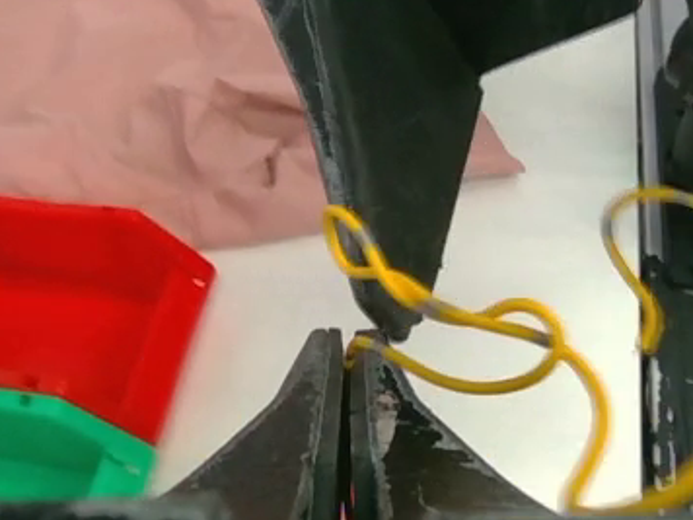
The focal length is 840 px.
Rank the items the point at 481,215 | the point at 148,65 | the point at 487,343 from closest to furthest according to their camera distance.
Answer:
1. the point at 487,343
2. the point at 481,215
3. the point at 148,65

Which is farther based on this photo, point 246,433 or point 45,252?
point 45,252

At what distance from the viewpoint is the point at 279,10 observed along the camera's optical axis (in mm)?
141

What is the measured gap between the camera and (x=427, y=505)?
75 millimetres

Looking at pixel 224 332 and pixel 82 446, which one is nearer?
pixel 82 446

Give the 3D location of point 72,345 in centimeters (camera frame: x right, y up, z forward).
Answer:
(-17.0, -5.3, 52.8)

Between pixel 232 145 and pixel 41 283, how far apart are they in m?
0.154

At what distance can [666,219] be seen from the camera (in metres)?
0.556

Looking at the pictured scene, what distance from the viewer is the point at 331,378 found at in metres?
0.114

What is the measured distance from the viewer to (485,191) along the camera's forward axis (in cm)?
58.5

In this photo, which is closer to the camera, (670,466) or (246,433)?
(246,433)

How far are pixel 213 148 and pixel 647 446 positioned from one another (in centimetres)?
32.8

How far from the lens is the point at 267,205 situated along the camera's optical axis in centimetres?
55.0

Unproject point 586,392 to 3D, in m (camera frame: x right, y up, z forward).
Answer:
(0.142, -0.078, 0.495)

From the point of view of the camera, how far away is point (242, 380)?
512 mm

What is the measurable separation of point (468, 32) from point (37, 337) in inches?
16.74

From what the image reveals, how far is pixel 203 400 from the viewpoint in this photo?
0.507m

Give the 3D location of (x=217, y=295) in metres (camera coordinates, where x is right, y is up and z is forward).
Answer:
(-0.084, -0.022, 0.548)

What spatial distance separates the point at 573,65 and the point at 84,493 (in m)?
0.466

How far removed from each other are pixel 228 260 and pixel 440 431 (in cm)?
47.5

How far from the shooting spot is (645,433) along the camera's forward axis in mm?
482

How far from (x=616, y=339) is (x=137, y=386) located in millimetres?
285

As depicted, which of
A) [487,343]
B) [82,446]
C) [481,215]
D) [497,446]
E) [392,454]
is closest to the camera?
[392,454]
